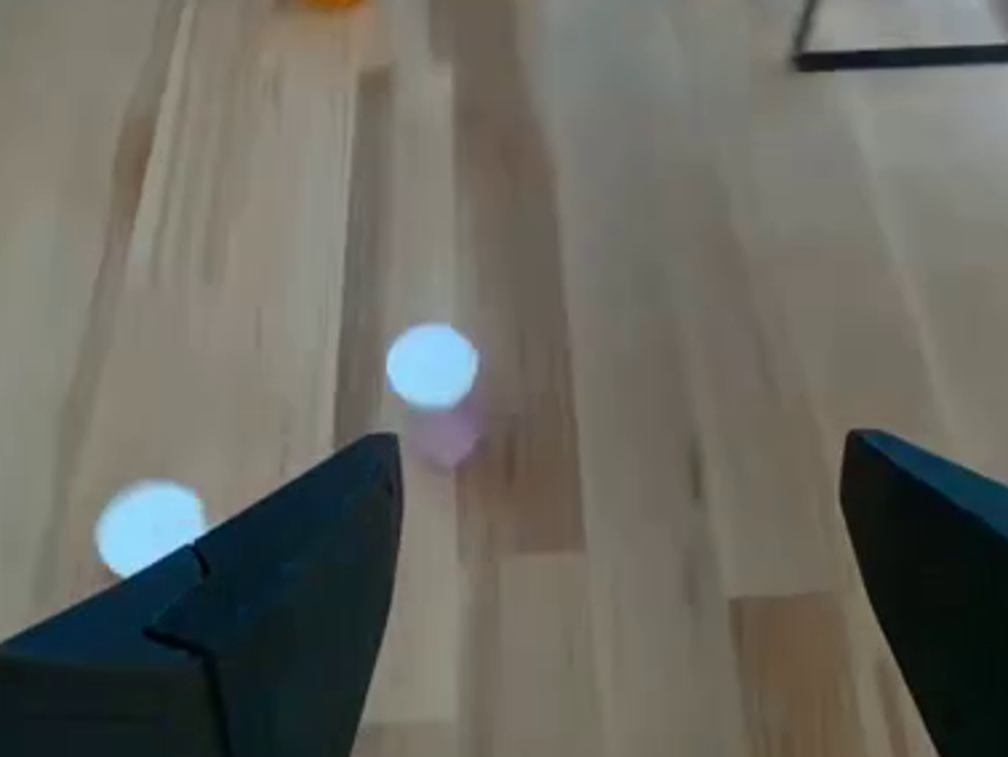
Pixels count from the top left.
I'm about to grab the white cap at (433, 355). How wide is it (cm)?
Answer: 2.7 cm
Please report the distance between the lens and the white cap at (433, 355). Use cm.
Answer: 25.7 cm
